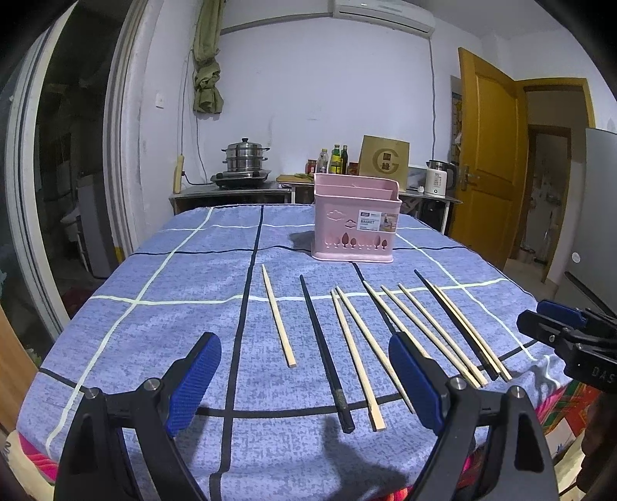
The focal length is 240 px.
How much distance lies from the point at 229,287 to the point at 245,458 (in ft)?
0.73

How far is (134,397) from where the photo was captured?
54 mm

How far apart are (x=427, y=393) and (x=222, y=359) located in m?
0.18

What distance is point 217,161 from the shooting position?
1589mm

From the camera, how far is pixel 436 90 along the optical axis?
1306 mm

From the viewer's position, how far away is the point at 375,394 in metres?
0.17

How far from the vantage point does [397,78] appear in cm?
129.2

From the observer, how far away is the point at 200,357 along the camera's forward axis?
8.5cm

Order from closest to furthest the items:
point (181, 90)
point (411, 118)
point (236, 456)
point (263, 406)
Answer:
1. point (236, 456)
2. point (263, 406)
3. point (181, 90)
4. point (411, 118)

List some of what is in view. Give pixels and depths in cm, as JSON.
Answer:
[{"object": "blue checked tablecloth", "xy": [154, 328], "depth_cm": 22.2}, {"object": "yellow door", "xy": [488, 162], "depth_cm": 122.6}, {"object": "white kettle", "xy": [438, 181], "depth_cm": 124.3}, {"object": "pink utensil basket", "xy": [357, 224], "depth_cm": 37.7}, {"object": "brown box", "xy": [384, 162], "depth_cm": 121.0}, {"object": "steel steamer pot", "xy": [247, 160], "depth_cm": 131.7}]

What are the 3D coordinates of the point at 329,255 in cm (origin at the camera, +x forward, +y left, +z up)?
(39.9, -4.0, 2.3)

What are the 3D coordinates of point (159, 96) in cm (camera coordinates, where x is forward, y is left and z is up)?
(84.8, 80.3, 94.8)

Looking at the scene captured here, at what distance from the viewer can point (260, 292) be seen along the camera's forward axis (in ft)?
0.98

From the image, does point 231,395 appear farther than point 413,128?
No

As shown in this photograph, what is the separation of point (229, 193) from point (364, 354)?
1.24 meters

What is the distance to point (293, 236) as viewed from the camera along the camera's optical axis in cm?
49.7

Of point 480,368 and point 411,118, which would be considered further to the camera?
point 411,118

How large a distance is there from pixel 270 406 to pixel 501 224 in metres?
2.16
